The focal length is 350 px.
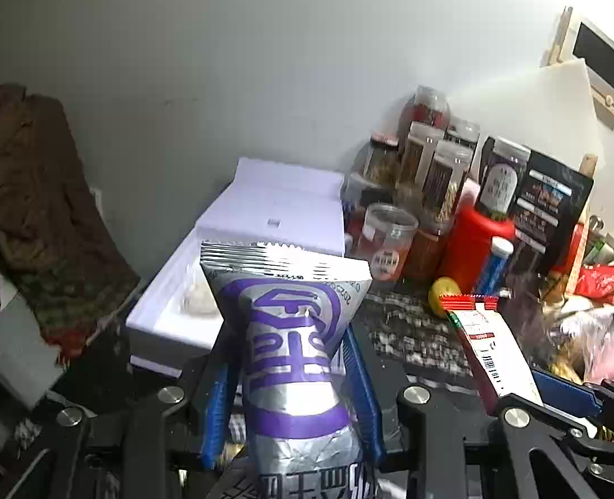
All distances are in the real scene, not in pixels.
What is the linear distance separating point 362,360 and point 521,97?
0.686 metres

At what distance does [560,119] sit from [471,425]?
72.7cm

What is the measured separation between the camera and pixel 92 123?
0.750m

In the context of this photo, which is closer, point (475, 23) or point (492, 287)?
point (492, 287)

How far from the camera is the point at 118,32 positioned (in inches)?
24.57

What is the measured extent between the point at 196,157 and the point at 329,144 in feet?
1.012

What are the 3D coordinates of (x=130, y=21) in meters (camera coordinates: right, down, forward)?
(-0.415, -0.542, 0.609)

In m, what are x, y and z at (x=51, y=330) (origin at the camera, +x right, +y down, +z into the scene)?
(-0.568, 0.188, 0.604)

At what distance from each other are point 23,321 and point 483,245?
92.1 centimetres

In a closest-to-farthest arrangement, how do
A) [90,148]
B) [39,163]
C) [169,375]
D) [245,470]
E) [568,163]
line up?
[245,470], [169,375], [568,163], [39,163], [90,148]

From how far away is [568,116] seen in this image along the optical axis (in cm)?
51.5

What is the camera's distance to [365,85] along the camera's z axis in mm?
614

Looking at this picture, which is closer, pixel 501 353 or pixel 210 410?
pixel 210 410

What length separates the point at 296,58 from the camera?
612 mm

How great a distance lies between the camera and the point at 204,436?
0.068 meters

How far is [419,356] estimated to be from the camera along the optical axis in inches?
16.61

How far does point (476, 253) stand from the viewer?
472mm

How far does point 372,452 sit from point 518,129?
2.303 feet

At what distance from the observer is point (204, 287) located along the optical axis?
16.54 inches

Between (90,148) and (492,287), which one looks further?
(90,148)

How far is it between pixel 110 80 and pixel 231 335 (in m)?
0.870

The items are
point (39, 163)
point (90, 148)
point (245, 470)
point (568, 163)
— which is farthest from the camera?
point (90, 148)

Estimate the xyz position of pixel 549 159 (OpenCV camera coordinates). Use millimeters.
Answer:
(404, -144, 454)
